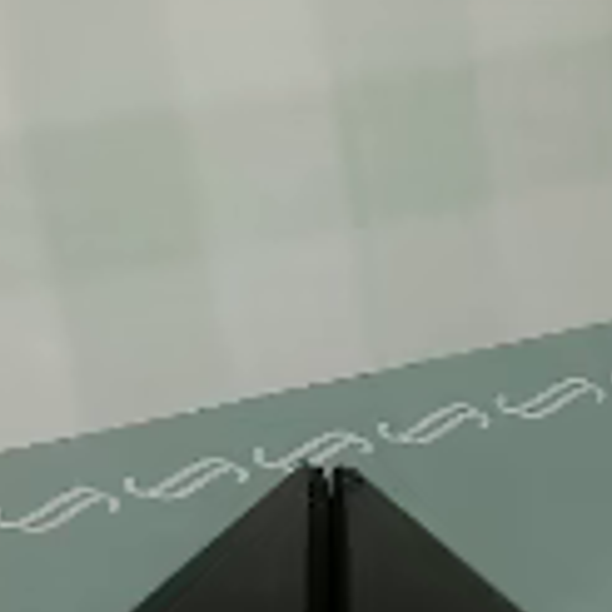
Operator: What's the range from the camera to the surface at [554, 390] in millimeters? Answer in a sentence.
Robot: The surface at [554, 390] sits about 335 millimeters away.
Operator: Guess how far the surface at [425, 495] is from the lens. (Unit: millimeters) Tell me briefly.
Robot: About 333 millimeters from the camera.
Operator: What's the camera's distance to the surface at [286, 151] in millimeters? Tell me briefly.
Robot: 310 millimeters, roughly.
